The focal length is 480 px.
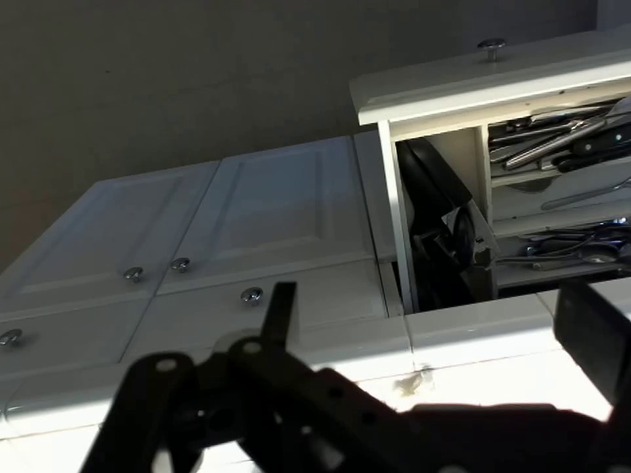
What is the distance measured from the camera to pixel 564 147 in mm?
550

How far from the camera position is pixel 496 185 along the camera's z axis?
22.38 inches

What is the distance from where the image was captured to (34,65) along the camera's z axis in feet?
3.885

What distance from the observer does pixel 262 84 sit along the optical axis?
1.177m

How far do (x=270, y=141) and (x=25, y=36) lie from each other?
0.604 metres

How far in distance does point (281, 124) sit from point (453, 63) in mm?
709

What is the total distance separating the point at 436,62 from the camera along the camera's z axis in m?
0.583

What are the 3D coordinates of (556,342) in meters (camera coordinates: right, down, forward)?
(0.262, 0.116, 0.511)

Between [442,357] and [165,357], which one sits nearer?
[165,357]

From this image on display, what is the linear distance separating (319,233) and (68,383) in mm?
412

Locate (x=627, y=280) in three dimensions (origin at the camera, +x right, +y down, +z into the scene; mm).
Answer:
(348, 49, 521)

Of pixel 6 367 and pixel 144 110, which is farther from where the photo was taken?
pixel 144 110

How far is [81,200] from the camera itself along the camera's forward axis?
1209 mm

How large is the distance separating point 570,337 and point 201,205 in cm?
92.6

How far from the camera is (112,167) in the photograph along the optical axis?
50.95 inches

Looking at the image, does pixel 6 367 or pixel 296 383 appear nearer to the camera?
pixel 296 383

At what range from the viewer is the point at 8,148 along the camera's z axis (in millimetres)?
1279
